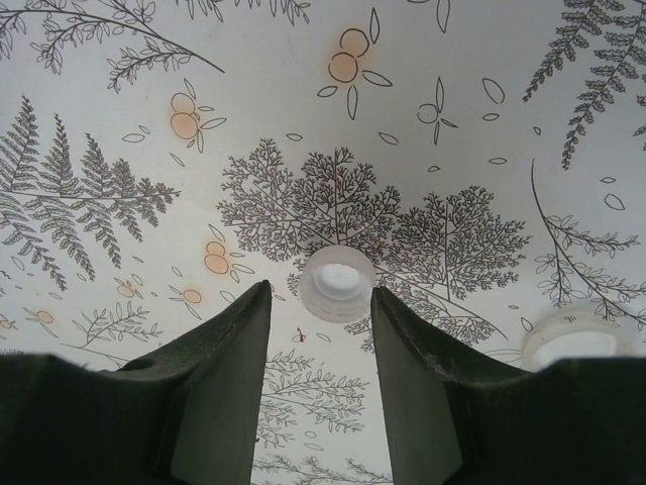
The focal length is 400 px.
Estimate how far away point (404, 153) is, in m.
0.139
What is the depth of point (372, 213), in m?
0.152
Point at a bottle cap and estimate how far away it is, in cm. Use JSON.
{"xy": [335, 284], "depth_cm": 16.4}
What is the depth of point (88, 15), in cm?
13.1
